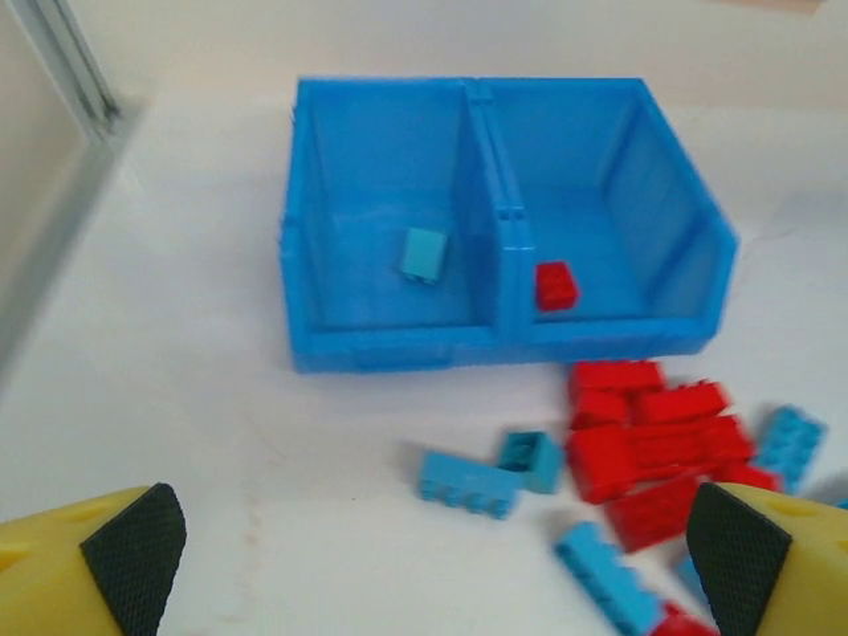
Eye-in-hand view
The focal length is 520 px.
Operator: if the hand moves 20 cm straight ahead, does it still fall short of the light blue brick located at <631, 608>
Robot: no
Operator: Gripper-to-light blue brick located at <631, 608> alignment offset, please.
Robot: Correction is 11.3 cm right and 20.0 cm down.
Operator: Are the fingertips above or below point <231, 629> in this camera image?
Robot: In the camera image, the fingertips are above point <231, 629>.
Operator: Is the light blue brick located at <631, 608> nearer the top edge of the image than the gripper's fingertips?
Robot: No.
